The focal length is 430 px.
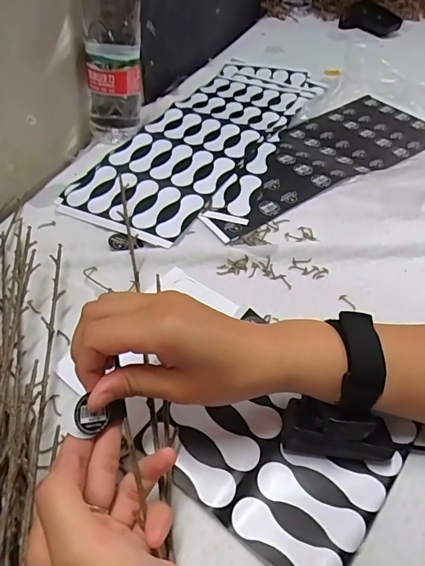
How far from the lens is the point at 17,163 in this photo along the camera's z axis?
1.585 feet

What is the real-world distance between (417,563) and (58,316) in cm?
31.8

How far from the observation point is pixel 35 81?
1.550ft

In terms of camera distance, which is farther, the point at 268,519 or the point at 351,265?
the point at 351,265

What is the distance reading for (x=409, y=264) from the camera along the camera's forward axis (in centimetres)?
42.4

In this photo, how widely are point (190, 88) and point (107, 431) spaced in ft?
1.891

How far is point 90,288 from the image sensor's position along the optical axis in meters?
0.394

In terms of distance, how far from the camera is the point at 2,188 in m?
0.472

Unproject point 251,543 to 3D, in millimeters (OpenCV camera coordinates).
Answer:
(24, 161, 264)

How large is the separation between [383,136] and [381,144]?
16 mm

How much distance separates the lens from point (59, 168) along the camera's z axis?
54.0 cm

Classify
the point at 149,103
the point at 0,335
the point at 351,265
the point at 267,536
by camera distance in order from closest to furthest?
the point at 267,536 → the point at 0,335 → the point at 351,265 → the point at 149,103

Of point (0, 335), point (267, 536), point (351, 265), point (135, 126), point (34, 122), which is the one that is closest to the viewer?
point (267, 536)

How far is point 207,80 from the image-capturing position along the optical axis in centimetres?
68.7

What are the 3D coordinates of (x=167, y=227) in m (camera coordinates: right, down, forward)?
(-0.046, -0.057, 0.439)

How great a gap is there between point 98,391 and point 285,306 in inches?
7.87

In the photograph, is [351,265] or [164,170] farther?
[164,170]

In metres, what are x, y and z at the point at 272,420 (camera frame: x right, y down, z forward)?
(0.045, 0.102, 0.317)

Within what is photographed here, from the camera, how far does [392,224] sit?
1.507 feet

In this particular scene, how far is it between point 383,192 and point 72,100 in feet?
1.273

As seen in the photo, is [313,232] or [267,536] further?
[313,232]

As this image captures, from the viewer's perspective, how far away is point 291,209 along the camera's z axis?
465 mm

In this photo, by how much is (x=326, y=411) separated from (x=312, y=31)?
850 mm
